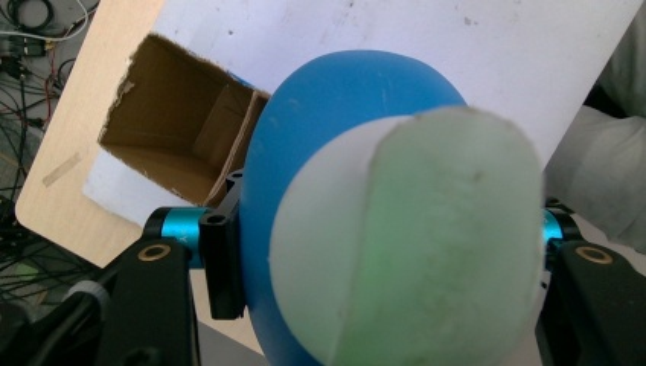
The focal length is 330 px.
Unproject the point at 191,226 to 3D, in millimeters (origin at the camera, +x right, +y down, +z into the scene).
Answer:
(-36, 12, 89)

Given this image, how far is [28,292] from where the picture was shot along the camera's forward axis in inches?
43.19

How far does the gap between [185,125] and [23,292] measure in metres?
1.199

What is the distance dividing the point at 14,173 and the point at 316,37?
1.385 metres

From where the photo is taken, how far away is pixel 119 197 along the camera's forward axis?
0.424 meters

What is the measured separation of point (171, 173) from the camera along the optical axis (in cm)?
28.5

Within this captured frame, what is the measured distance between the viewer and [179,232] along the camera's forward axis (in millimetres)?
88

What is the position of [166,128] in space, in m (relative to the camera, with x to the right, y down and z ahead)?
(-0.159, -0.055, 0.336)

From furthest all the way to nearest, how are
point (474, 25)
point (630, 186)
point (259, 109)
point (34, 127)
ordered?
1. point (34, 127)
2. point (630, 186)
3. point (474, 25)
4. point (259, 109)

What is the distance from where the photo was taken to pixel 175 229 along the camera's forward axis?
88 mm

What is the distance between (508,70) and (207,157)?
0.373 meters

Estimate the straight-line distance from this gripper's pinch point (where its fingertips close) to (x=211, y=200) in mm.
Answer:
163

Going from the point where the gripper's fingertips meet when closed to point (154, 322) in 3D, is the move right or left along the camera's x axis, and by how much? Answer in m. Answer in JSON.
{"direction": "left", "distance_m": 0.038}

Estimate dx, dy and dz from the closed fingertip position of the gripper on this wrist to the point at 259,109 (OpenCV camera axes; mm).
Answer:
(-58, -63, 137)

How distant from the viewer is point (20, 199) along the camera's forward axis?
0.452 meters

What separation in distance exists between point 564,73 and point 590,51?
1.45 inches

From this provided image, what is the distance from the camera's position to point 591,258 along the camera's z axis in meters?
0.075

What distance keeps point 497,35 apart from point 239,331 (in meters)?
0.482

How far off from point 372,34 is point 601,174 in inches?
15.86

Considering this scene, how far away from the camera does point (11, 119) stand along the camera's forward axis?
1.185m

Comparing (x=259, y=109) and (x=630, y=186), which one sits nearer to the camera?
(x=259, y=109)

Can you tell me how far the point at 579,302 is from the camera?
0.064 m

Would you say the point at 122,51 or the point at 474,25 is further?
the point at 122,51

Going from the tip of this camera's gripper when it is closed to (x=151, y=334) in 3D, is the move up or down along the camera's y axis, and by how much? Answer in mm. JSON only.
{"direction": "down", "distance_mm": 17}

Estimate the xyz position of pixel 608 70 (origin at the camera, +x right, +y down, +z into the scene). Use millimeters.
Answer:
(440, -173, 507)

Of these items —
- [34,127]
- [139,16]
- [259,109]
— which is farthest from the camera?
[34,127]

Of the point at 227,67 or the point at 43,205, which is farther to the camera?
the point at 43,205
